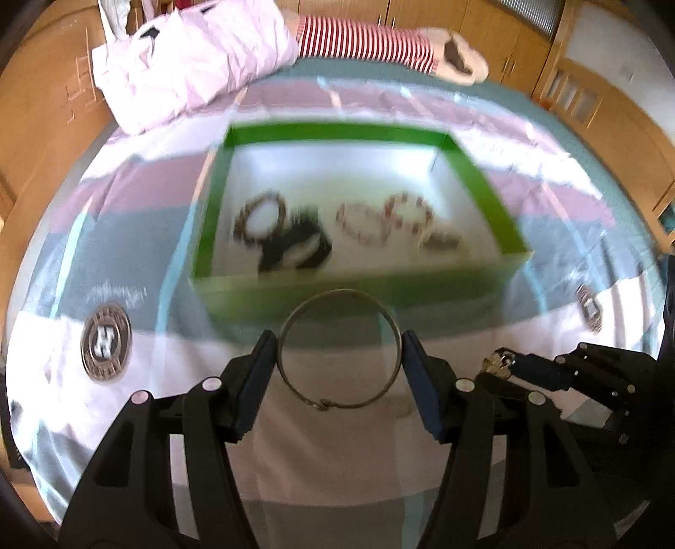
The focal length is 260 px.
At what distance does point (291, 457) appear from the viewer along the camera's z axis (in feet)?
0.503

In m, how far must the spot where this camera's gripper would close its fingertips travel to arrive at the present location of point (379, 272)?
0.052

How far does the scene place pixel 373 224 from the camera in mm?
277

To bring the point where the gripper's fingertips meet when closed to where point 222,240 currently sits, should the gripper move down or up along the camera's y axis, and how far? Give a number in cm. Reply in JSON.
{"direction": "up", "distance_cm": 6.1}

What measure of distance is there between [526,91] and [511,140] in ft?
3.902

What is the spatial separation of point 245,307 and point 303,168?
207 mm

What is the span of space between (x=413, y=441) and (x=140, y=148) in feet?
1.829

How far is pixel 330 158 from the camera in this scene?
0.306 metres

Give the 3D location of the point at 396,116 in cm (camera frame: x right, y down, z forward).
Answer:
(11.7, -30.0, 44.1)

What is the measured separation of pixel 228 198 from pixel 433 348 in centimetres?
24.6

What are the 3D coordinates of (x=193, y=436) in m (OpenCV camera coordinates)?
(-0.039, 0.045, 0.051)

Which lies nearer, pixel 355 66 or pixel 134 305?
pixel 134 305

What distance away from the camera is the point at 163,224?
251 mm

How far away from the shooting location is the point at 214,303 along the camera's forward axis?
0.548ft

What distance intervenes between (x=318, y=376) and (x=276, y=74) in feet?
2.371

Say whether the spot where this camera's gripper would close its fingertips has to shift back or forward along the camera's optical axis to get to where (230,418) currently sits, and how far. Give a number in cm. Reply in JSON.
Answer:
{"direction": "back", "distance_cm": 6.7}

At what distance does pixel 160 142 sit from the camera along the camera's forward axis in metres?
0.340

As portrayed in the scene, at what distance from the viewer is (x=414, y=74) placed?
2.226ft

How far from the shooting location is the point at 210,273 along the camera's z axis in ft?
0.601

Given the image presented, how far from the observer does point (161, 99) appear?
13.24 inches

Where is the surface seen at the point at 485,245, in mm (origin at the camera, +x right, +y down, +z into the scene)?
(162, -26, 250)

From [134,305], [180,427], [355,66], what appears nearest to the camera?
[180,427]

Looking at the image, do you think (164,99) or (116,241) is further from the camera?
(164,99)

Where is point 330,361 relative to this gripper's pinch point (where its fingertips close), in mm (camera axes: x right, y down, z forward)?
(-6, 39, 68)

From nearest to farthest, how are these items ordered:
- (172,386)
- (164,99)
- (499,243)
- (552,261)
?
(172,386)
(499,243)
(552,261)
(164,99)

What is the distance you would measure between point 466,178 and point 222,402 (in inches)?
12.42

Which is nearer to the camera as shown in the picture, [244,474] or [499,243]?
[244,474]
